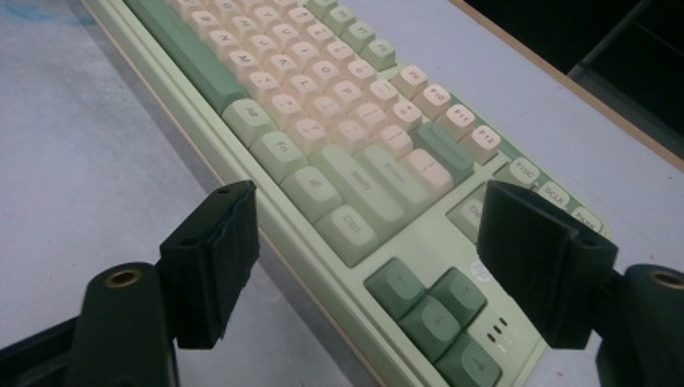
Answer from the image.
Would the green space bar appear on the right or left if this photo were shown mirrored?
Right.
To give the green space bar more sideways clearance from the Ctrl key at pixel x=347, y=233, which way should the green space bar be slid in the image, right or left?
Left.
